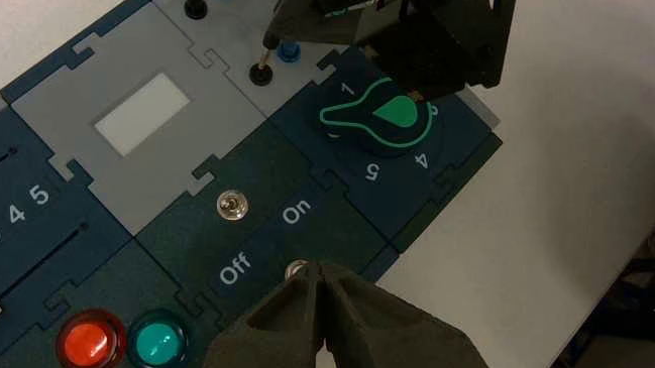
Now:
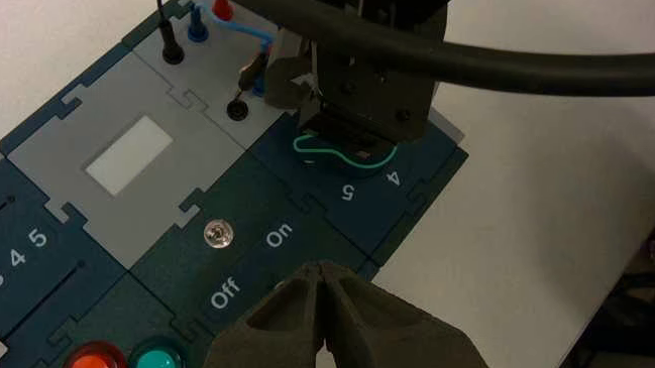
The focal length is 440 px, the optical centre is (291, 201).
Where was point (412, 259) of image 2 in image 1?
[434, 248]
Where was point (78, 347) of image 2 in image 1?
[76, 314]
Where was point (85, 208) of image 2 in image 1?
[91, 166]
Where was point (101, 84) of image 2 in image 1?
[116, 35]
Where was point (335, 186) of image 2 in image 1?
[360, 163]
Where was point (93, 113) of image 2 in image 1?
[105, 65]
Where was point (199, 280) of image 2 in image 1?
[208, 253]
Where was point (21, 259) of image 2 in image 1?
[20, 216]
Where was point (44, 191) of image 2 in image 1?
[49, 145]
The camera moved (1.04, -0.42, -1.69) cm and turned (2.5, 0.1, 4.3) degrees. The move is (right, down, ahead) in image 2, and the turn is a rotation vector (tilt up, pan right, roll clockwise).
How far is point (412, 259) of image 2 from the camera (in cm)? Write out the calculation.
Same point in image 1: (434, 248)
Lens distortion: small
Without the rotation = (434, 248) rotated by (-2.5, -0.1, -4.3) degrees = (438, 257)
Shift in x = 438 - 412 = 26 px
Pixels from centre = 438 - 291 = 147 px
Depth = (focal length · move right - pixels from centre · move ahead) / shift = (440 · 1.04 - 147 · (-1.69)) / 26 = (457.6 - (-248.43)) / 26 = 706.03 / 26 = 27.2 cm
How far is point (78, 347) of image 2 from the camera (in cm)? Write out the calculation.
Same point in image 1: (76, 314)
Lens distortion: small
Without the rotation = (76, 314) rotated by (-2.5, -0.1, -4.3) degrees = (82, 351)
Shift in x = 82 - 78 = 4 px, too small to triangulate
Depth by eye ≈ 23.5 cm
